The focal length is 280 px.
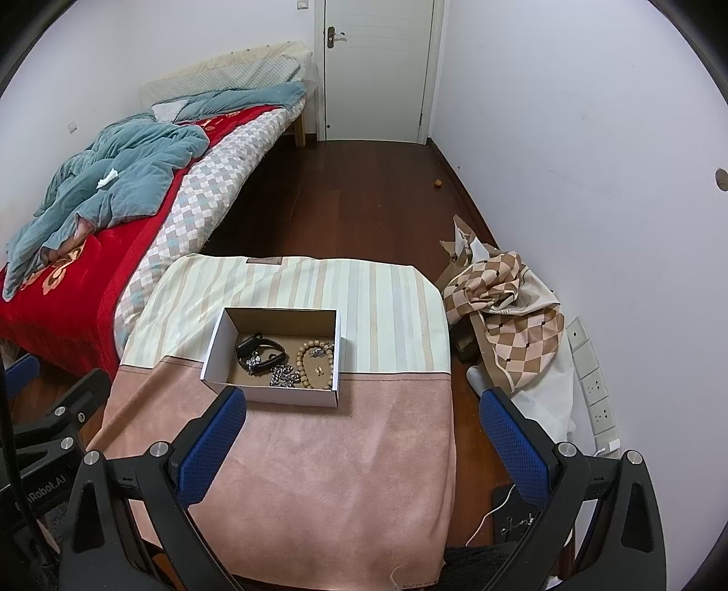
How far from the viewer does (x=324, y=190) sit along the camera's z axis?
1.53 meters

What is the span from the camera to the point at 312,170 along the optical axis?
1.70 metres

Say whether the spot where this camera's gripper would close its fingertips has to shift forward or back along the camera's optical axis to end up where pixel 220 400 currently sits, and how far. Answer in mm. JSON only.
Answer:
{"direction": "back", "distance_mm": 41}

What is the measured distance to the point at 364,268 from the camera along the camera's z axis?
1.736 ft

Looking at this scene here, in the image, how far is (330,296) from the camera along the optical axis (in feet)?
1.61

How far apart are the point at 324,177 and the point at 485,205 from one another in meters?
0.99

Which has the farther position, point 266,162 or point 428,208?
point 266,162

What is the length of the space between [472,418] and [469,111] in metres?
1.57

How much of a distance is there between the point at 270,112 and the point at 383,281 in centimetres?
135.6

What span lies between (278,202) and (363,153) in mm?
875

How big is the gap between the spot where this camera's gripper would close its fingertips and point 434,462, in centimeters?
28.0

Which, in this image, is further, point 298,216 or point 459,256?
point 298,216

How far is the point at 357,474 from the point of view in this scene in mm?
319

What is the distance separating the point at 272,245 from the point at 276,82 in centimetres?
138.8

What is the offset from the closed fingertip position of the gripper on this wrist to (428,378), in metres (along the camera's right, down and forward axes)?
(0.098, 0.067, 0.275)

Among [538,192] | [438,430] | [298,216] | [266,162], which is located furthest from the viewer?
[266,162]

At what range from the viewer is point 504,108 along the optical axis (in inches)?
34.94

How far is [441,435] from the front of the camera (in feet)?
1.16

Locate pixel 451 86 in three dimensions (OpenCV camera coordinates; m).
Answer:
(0.603, -1.504, 1.384)

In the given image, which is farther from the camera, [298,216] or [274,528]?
[298,216]

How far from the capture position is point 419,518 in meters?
0.28

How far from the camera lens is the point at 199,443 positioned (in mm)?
66

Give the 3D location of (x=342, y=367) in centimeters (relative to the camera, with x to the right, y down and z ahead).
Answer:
(-2.9, 8.7, 41.2)

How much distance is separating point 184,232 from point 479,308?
2.663 ft

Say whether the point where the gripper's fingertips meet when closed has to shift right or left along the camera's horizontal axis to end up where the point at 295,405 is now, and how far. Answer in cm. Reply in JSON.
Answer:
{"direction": "left", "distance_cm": 9.6}

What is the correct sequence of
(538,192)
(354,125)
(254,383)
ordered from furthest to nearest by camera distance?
(354,125) > (538,192) > (254,383)

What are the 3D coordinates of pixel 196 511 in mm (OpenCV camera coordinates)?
(-229, 280, 259)
